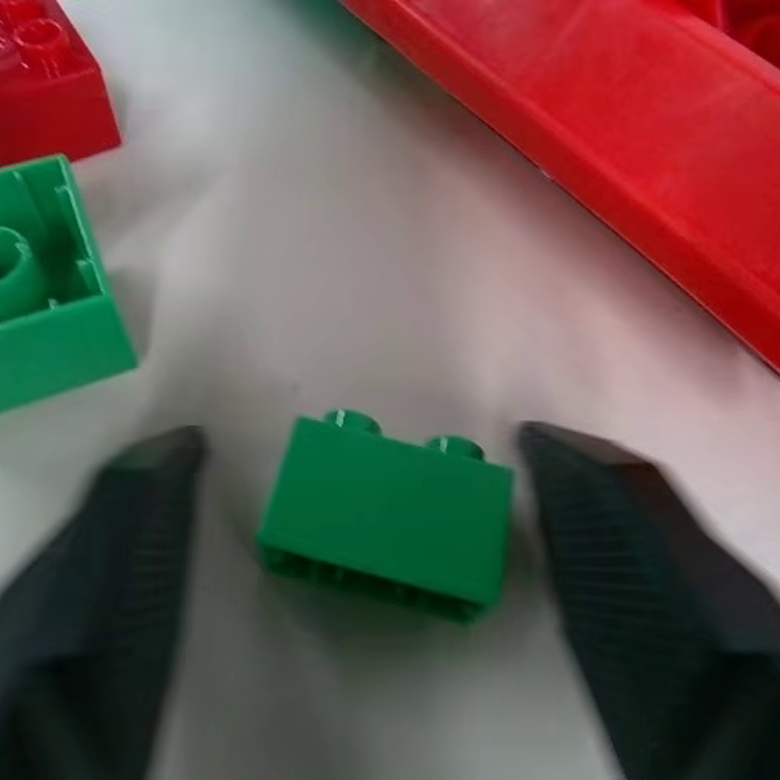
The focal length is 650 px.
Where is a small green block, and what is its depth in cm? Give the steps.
Pixel: (383, 518)
Edges: (275, 481), (507, 542)
Size in pixels = sqrt((507 - 275)^2 + (542 - 481)^2) = 240 px
Physical size: about 3.2 cm
Distance = focal length * physical size / size in pixels = 650 * 3.2 / 240 = 8.7 cm
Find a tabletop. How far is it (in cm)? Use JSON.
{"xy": [312, 298], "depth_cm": 12.2}
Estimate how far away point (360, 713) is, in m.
0.09
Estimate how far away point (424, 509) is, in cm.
8.6
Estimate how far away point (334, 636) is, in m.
0.09
